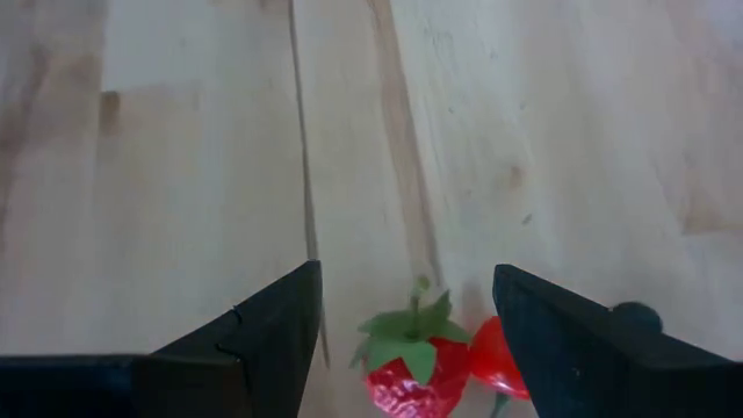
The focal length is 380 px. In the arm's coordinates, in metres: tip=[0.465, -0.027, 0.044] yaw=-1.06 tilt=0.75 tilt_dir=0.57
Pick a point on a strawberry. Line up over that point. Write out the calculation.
Strawberry: at (409, 360)
Where the gripper would land: (408, 292)
Gap right in the picture: about -0.001 m
Gap up in the picture: about -0.022 m
Picture right, in the arm's axes = (cos(yaw), sin(yaw)) = (cos(-1.06), sin(-1.06)) = (0.489, -0.872)
Picture up, in the arm's axes = (-sin(yaw), cos(yaw)) = (0.872, 0.489)
Move = gap right * picture right + gap up * picture up = -0.001 * (0.489, -0.872) + (-0.022) * (0.872, 0.489) = (-0.020, -0.010) m
New position = tip + move = (0.465, -0.027) + (-0.020, -0.010) = (0.445, -0.037) m
Distance to move = sqrt((-0.020)^2 + (-0.010)^2) = 0.022 m
Lined up before moving (within 0.02 m)? 0.022 >= 0.02, so no
